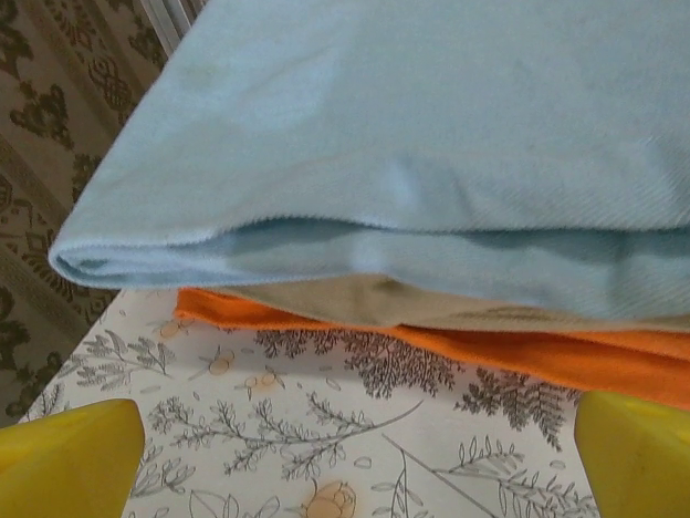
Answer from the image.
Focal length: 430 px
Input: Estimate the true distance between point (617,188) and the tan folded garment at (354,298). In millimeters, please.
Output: approximately 97mm
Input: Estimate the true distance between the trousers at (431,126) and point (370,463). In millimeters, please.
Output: approximately 132mm
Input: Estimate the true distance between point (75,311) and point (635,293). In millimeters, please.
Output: approximately 357mm
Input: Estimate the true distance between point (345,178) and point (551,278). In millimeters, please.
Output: approximately 65mm
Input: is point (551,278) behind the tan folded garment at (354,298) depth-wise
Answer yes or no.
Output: no
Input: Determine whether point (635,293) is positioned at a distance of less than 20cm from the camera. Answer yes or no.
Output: yes
